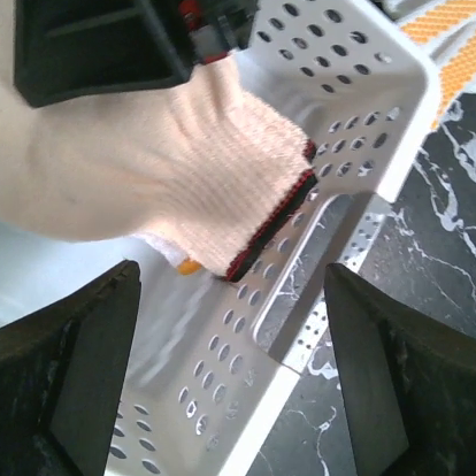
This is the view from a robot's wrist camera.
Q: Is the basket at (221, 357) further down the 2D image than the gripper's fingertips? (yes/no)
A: Yes.
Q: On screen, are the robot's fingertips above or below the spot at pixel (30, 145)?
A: Below.
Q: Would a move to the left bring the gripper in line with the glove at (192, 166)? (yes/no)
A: Yes.
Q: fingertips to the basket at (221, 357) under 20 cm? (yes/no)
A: Yes.
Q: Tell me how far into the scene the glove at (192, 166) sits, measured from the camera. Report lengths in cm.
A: 17.6
